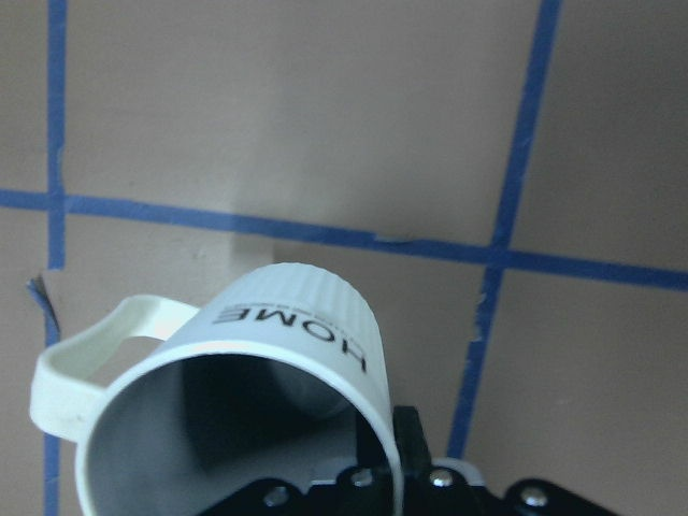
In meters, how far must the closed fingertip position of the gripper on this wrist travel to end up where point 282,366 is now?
0.078

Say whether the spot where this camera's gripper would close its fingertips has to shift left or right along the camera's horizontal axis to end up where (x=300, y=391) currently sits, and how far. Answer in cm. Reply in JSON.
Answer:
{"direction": "left", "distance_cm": 3.4}

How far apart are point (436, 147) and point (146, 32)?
0.540 ft

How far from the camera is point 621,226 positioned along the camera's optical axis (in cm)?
26.7

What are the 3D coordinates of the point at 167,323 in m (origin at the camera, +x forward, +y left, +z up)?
(0.220, 0.080, -0.029)

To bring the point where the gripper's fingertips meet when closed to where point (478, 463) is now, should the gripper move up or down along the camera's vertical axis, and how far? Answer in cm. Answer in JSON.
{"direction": "down", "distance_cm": 6.5}

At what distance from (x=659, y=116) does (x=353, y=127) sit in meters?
0.158

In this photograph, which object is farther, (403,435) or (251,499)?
(403,435)

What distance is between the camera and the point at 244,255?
28.1cm

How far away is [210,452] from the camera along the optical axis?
17.9 centimetres

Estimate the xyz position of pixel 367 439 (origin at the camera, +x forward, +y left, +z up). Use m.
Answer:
(0.135, -0.005, -0.049)

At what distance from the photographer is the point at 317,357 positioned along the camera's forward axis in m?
0.119

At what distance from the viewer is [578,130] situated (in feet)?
0.850

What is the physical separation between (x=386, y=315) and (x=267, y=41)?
6.34 inches

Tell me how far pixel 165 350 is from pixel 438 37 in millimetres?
211

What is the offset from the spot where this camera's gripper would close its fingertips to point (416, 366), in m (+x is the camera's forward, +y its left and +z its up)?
(0.127, -0.027, -0.005)

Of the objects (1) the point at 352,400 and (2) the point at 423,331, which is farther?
(2) the point at 423,331

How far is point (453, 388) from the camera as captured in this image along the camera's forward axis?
0.949ft

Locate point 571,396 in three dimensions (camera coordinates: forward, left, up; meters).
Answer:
(0.286, -0.128, -0.080)

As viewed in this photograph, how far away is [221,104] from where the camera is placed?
0.873 feet

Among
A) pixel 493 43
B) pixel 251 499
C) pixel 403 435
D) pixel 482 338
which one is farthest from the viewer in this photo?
pixel 482 338

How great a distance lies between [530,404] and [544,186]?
12.6 centimetres

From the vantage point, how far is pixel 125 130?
271 millimetres

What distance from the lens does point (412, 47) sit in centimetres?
25.6

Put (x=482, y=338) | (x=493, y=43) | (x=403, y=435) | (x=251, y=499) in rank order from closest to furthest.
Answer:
1. (x=251, y=499)
2. (x=403, y=435)
3. (x=493, y=43)
4. (x=482, y=338)

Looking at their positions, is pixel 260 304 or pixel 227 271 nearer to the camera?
pixel 260 304

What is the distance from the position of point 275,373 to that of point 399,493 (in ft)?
0.384
